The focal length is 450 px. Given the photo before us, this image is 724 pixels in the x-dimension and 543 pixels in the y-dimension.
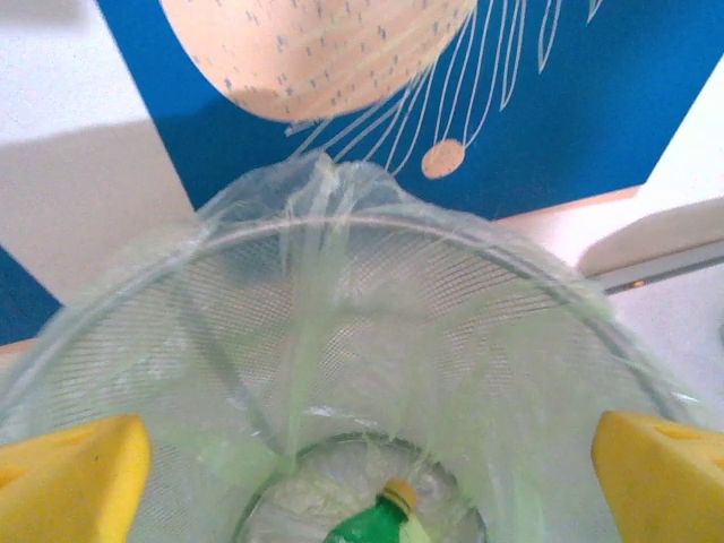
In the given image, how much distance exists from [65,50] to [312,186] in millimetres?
140

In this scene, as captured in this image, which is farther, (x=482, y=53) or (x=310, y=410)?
(x=310, y=410)

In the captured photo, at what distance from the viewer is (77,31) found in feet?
0.698

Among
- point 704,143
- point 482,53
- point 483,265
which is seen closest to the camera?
point 483,265

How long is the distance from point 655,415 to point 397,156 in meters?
0.234

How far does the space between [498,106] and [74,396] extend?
0.310 meters

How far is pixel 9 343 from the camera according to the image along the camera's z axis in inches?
14.03

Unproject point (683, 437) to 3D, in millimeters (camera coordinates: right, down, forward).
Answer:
(56, 29, 77)

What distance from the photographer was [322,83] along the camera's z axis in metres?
0.269

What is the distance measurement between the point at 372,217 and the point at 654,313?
0.440m

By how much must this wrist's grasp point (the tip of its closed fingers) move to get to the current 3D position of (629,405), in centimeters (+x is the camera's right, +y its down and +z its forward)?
(9.8, 1.5, 7.1)

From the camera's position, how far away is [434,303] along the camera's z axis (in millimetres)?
231

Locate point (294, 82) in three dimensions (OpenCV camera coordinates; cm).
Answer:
(-4.0, -11.2, 26.4)

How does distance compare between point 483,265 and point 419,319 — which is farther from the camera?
point 419,319

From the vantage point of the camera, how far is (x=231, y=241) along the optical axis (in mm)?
209

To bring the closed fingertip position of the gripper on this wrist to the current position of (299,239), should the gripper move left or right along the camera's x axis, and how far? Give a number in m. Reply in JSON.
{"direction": "left", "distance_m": 0.032}

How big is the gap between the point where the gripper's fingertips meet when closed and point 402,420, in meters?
0.274

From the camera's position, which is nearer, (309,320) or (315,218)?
(315,218)

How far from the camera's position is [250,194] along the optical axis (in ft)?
0.714

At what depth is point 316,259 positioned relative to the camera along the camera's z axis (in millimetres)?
223

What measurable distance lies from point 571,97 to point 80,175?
34.4cm

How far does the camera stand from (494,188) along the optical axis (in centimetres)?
38.6

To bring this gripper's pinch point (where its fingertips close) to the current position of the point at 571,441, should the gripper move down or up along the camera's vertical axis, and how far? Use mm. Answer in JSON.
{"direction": "down", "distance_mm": 41}

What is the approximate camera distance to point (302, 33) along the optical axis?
244mm

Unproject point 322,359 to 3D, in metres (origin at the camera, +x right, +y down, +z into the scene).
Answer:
(-0.026, 0.058, 0.293)

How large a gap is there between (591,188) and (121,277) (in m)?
0.405

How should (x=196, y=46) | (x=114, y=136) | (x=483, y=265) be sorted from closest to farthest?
(x=483, y=265) < (x=196, y=46) < (x=114, y=136)
